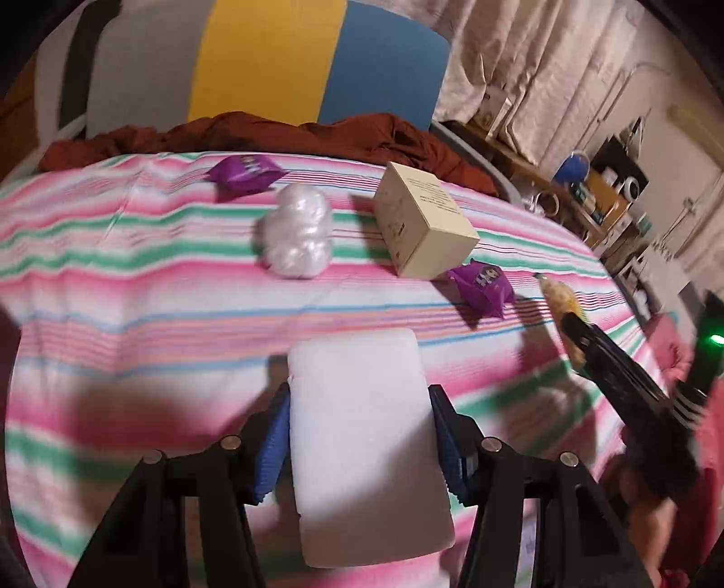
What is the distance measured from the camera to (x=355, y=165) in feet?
1.00

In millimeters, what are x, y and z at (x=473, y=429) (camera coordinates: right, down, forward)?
(39, 38, 83)

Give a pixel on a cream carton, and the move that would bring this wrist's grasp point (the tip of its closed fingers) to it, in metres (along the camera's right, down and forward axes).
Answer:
(425,226), offset (0.044, -0.095, 0.045)

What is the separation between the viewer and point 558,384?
0.645 ft

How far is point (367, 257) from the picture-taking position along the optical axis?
0.21m

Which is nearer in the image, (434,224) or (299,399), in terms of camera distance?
(299,399)

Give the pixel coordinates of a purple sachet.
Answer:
(482, 286)

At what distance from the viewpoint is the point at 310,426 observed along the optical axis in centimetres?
9.7

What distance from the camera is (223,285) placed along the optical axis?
0.500 feet

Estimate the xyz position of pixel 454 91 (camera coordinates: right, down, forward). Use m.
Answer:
(0.382, -0.908, 0.797)

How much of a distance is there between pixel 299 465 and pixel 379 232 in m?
0.20

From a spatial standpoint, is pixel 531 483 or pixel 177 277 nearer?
pixel 531 483

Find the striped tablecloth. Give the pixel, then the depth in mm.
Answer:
(135, 280), 136 mm

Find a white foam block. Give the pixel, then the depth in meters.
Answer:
[358, 361], 0.115 meters

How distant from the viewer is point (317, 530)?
0.244 ft

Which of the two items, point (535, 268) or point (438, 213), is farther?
point (535, 268)

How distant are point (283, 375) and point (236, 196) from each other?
0.528ft

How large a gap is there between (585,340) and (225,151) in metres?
0.41

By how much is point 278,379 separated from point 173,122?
82.6 centimetres

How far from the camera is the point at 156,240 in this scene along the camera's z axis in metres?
0.16

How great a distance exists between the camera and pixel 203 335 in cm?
13.1
